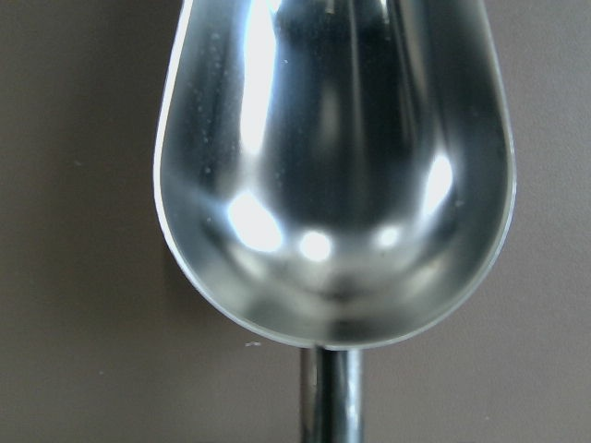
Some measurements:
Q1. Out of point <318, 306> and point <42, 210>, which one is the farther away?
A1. point <42, 210>

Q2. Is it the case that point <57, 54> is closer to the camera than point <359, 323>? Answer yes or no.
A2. no

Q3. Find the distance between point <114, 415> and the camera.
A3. 16.4 cm

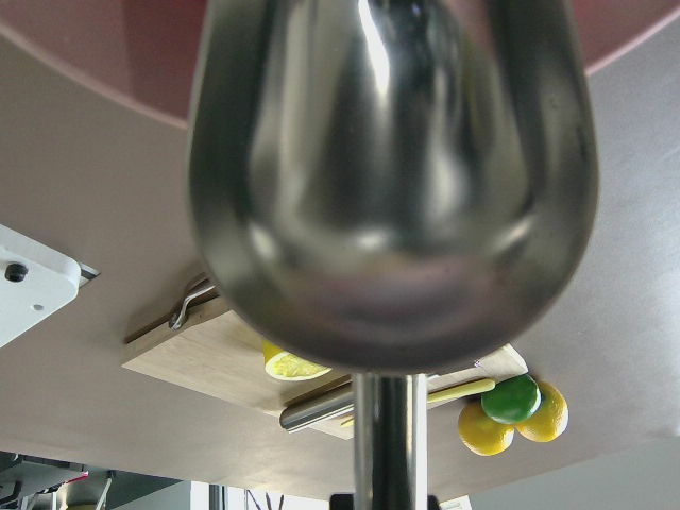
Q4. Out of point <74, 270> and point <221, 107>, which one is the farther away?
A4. point <74, 270>

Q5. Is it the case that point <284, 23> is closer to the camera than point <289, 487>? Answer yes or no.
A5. yes

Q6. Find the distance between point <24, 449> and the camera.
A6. 52.1 cm

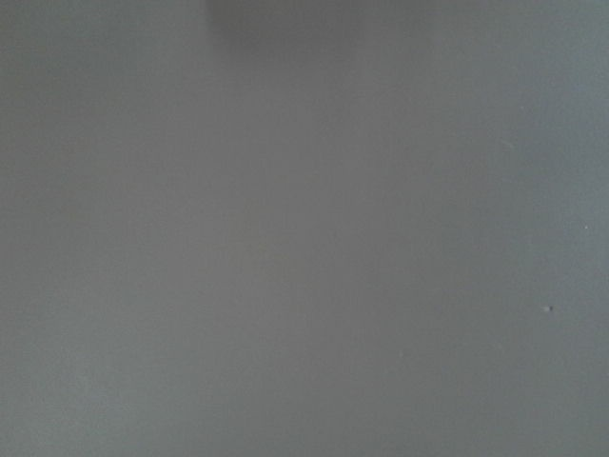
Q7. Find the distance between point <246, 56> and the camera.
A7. 35.0 cm

